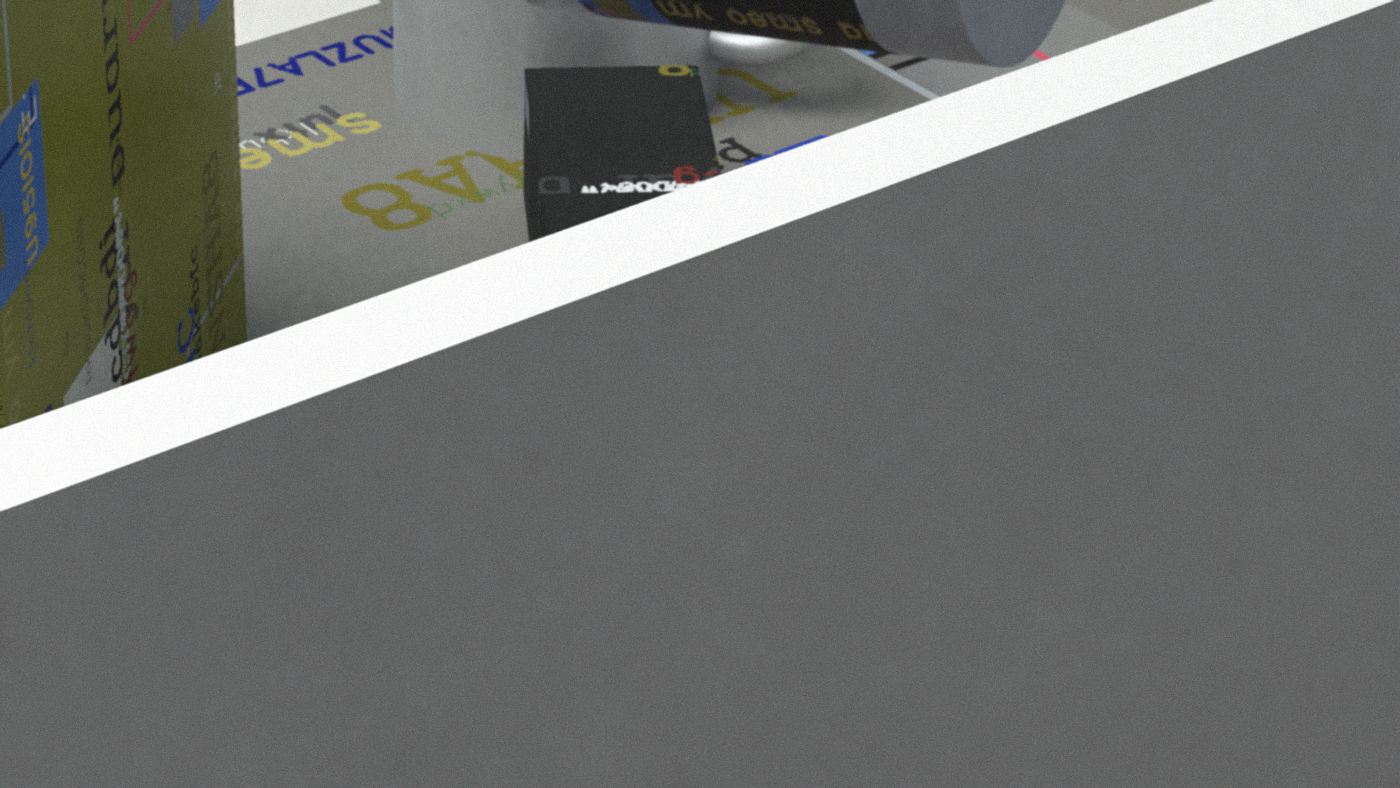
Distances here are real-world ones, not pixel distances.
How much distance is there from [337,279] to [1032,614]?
10.57 inches

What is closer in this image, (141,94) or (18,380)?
(18,380)

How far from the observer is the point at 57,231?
75.0cm

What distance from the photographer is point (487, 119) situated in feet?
3.298

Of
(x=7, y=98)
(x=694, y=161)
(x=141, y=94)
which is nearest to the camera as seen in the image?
(x=7, y=98)

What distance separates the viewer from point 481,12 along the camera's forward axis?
99.0 centimetres

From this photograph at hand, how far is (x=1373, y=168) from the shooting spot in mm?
754

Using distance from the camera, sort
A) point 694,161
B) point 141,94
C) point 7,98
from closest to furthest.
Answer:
point 7,98, point 141,94, point 694,161

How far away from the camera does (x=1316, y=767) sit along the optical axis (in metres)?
0.837

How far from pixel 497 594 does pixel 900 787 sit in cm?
12.9

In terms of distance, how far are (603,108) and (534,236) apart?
3.8cm

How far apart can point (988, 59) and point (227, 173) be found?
1.300 ft

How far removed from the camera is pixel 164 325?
0.830m

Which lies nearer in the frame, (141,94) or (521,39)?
(141,94)

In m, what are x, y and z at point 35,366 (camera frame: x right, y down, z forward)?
(-0.130, -0.005, 0.747)

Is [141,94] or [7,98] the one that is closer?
[7,98]

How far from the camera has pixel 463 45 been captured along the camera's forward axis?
998 millimetres

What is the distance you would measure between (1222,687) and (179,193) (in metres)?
0.248

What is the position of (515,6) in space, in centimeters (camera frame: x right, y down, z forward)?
(-4.8, -10.0, 98.6)

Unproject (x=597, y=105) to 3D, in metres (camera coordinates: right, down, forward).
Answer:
(-0.026, -0.072, 0.954)

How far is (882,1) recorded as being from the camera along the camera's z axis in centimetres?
49.0

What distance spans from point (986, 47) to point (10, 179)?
0.280 meters

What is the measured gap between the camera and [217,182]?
857 millimetres
